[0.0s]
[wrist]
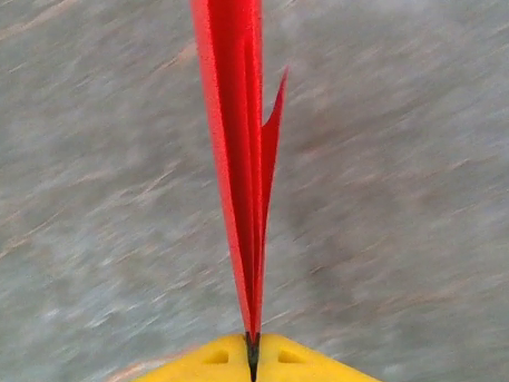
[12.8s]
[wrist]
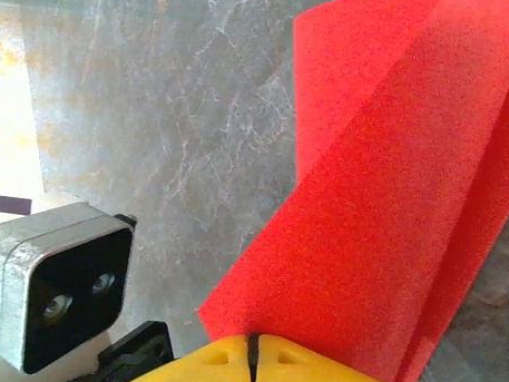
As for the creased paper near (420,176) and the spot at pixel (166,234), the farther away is the spot at pixel (166,234).
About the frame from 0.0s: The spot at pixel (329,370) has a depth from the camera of 7.4 centimetres.
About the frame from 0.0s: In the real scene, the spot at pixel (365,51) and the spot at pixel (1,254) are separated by 23.2 centimetres, point to point.
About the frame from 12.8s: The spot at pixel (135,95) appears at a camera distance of 25.4 centimetres.
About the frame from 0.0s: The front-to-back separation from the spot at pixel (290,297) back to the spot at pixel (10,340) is 3.4 centimetres.
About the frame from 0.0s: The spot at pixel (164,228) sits 22.5 centimetres from the camera.
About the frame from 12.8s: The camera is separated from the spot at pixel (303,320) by 8.5 centimetres.
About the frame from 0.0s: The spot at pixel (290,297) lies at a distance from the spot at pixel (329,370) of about 12.4 centimetres.
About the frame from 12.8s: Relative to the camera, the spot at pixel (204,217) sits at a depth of 19.2 centimetres.
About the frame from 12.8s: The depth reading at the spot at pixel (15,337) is 12.0 centimetres.
